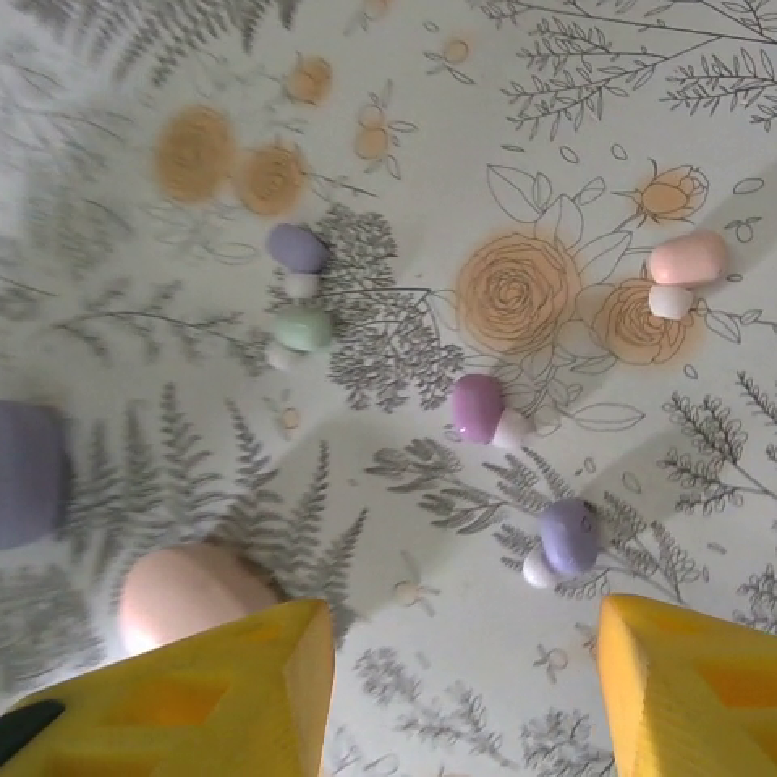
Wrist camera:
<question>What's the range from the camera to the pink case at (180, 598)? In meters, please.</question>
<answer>0.204</answer>
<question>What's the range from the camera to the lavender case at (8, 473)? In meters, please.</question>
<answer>0.236</answer>
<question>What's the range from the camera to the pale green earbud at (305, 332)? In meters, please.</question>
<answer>0.214</answer>
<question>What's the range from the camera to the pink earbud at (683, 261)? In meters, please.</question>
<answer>0.175</answer>
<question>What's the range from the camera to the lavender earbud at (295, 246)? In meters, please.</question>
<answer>0.218</answer>
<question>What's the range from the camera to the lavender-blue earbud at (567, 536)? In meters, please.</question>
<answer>0.178</answer>
